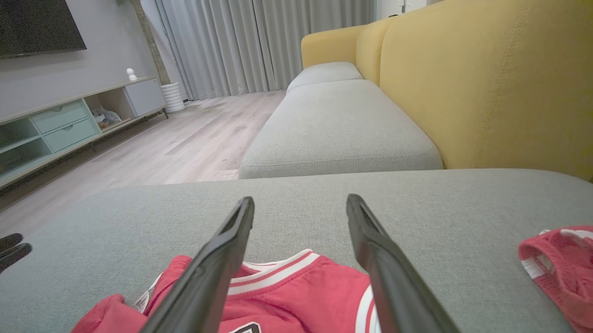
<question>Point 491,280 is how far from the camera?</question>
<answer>Depth: 22.0 centimetres.</answer>
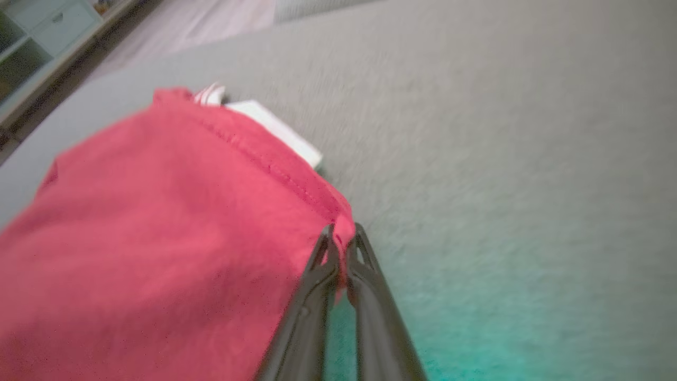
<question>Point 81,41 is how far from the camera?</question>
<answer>Depth: 153.5 centimetres.</answer>
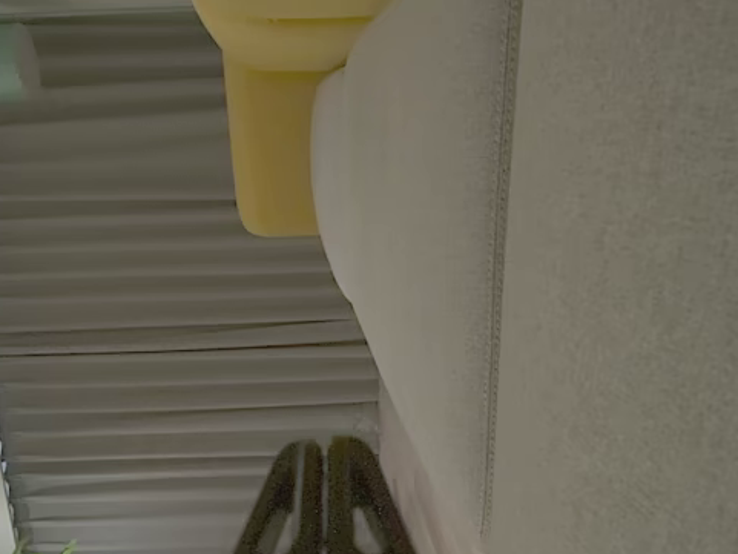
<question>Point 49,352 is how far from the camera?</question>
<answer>Depth: 378.6 centimetres.</answer>
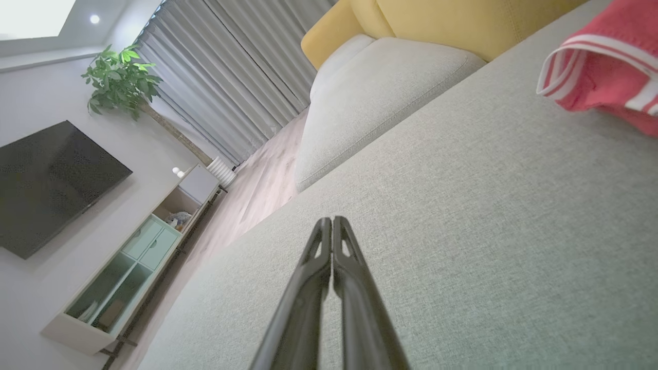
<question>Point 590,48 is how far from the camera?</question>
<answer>Depth: 15.0 centimetres.</answer>
